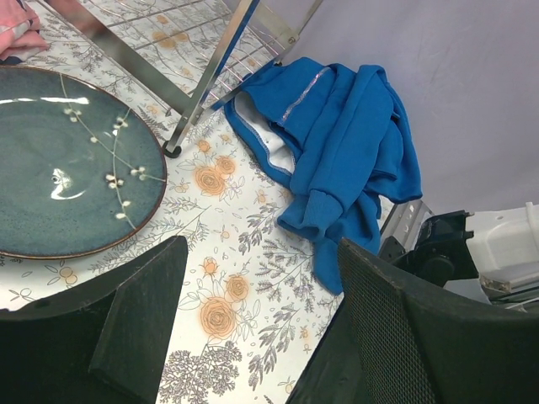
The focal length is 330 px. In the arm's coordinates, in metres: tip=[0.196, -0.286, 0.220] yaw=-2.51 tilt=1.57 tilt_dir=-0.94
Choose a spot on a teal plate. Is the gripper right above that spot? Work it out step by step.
Teal plate: at (82, 167)
Going straight down, the gripper lands at: (133, 351)
Error right in the image: about -0.094 m
Error up in the image: about 0.156 m
Image right, in the arm's axes = (cos(yaw), sin(yaw)) = (cos(-2.51), sin(-2.51)) = (-0.807, -0.590)
Image up, in the arm's axes = (-sin(yaw), cos(yaw)) = (0.590, -0.807)
Move = error right * image right + error up * image up = -0.094 * (-0.807, -0.590) + 0.156 * (0.590, -0.807) = (0.168, -0.070) m
Goal = tip + move = (0.196, -0.286) + (0.168, -0.070) = (0.364, -0.356) m
Distance to move = sqrt(0.168^2 + (-0.070)^2) = 0.182 m
Lined up (within 0.02 m)? 0.182 >= 0.02, so no
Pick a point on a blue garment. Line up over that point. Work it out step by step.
Blue garment: at (339, 117)
Going straight down, the gripper lands at: (133, 351)
Error right in the image: about 0.207 m
Error up in the image: about 0.364 m
Image right, in the arm's axes = (cos(yaw), sin(yaw)) = (cos(-2.51), sin(-2.51)) = (-0.807, -0.590)
Image up, in the arm's axes = (-sin(yaw), cos(yaw)) = (0.590, -0.807)
Move = error right * image right + error up * image up = 0.207 * (-0.807, -0.590) + 0.364 * (0.590, -0.807) = (0.048, -0.416) m
Goal = tip + move = (0.196, -0.286) + (0.048, -0.416) = (0.244, -0.702) m
Distance to move = sqrt(0.048^2 + (-0.416)^2) = 0.419 m
Lined up already (within 0.02 m)? 0.419 >= 0.02, so no
